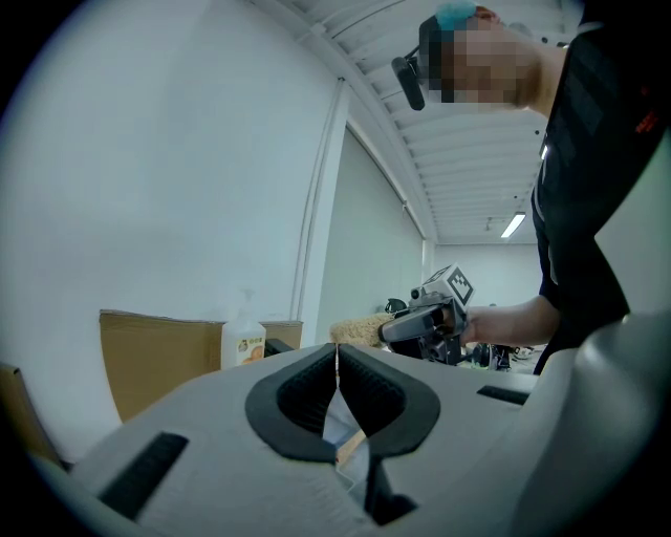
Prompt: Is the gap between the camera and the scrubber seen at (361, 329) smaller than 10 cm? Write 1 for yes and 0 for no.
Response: 0

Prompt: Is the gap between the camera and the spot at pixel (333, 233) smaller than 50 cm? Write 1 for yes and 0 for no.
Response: 0

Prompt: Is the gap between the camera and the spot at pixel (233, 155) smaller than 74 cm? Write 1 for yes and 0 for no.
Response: 1

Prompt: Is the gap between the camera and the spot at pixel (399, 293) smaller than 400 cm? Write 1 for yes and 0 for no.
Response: 1

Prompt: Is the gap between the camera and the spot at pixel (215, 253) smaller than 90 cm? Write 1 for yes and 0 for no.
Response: 1

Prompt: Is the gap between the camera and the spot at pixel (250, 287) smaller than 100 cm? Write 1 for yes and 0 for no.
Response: 1

